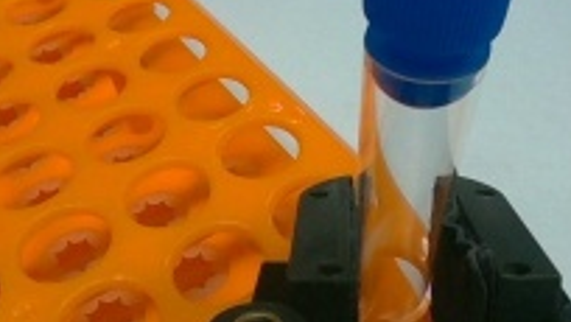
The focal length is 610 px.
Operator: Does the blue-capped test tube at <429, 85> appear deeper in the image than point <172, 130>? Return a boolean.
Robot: false
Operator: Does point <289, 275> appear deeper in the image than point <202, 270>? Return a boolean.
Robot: false
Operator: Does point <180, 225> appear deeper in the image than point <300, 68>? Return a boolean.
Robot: false
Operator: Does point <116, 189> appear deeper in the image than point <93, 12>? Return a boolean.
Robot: false
